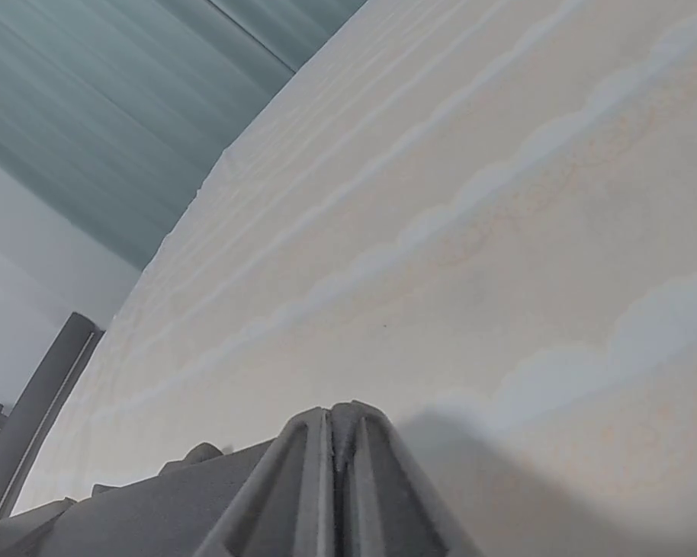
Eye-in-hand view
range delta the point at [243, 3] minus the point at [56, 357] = -62.3 centimeters
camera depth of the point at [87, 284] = 198.0 centimeters
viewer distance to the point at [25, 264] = 174.6 centimeters
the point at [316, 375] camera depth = 14.6 centimeters
